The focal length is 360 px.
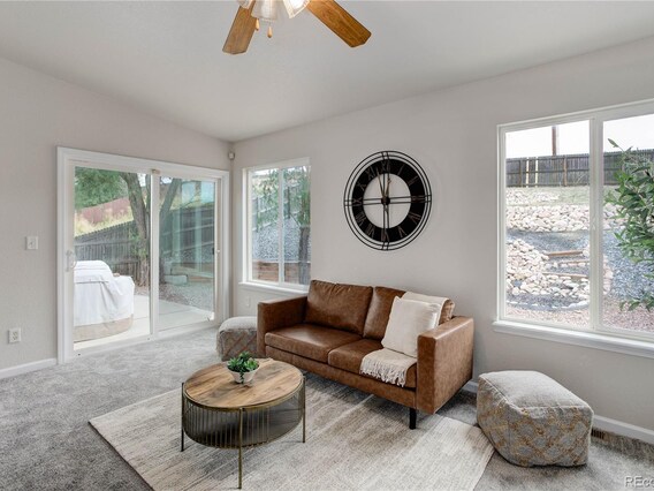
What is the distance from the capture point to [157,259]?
4411 millimetres

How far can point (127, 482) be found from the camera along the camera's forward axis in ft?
6.33

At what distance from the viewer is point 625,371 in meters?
2.36

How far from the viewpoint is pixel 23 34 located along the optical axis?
9.68ft

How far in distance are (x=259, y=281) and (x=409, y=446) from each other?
10.4 feet

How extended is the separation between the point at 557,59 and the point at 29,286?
4913mm

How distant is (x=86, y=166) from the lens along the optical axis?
153 inches

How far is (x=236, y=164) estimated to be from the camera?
5.13 metres

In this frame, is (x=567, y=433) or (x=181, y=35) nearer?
(x=567, y=433)

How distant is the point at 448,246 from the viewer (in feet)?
10.3

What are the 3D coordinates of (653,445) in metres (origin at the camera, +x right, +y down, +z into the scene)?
(2.04, 1.25, 2.24)

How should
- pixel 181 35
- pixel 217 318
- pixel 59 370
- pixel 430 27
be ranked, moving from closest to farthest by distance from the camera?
pixel 430 27 → pixel 181 35 → pixel 59 370 → pixel 217 318

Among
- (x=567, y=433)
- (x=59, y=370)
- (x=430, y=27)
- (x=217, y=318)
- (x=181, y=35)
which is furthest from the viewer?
(x=217, y=318)

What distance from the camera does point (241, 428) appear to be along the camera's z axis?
73.4 inches

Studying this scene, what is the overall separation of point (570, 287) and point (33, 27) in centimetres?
457

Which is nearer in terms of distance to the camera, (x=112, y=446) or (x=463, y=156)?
(x=112, y=446)

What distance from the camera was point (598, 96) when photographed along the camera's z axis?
8.06 ft

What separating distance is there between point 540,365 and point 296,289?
2.68m

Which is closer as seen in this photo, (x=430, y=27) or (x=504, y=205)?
(x=430, y=27)

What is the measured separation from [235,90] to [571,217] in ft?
10.3

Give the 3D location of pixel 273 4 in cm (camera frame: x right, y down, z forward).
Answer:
(-24, -106, 160)

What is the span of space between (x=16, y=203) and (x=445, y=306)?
3964 mm

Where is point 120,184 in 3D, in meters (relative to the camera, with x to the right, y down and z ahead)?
(-2.34, -0.69, 4.13)
